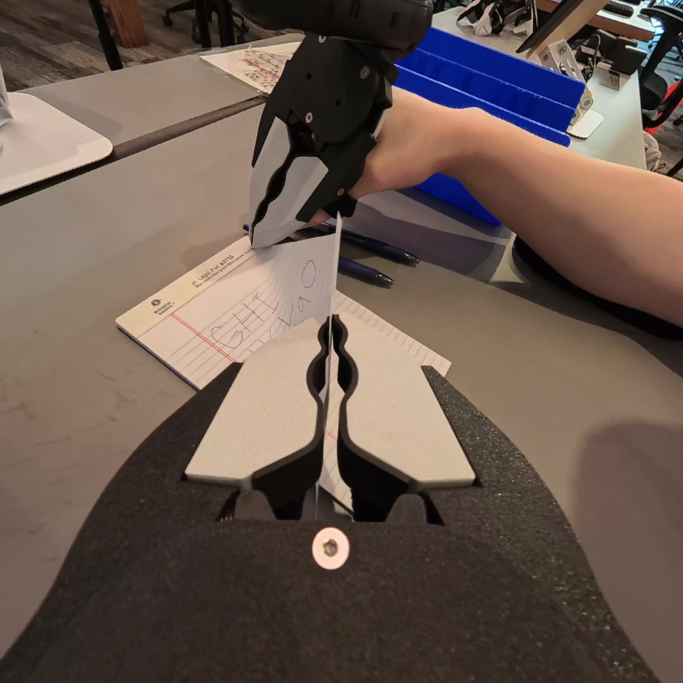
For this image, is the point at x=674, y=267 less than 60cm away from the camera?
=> Yes
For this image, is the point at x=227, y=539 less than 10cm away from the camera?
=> Yes
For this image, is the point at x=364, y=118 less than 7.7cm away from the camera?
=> No
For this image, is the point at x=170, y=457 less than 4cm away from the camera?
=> No
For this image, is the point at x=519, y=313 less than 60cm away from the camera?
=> Yes
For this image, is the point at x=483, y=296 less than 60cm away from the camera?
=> Yes
